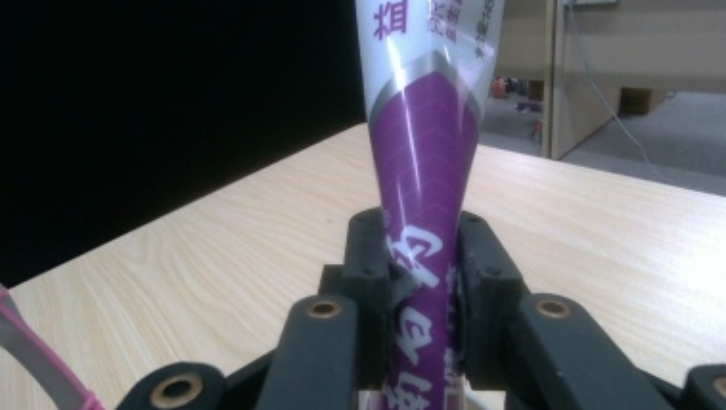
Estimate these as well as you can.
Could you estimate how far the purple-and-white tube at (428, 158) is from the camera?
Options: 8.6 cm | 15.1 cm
8.6 cm
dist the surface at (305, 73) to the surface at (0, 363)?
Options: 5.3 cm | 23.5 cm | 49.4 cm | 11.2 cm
49.4 cm
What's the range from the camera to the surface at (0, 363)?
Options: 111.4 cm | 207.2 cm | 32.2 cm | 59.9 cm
32.2 cm
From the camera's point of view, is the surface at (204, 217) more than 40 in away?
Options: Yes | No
No
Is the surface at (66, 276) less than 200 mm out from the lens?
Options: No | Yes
No
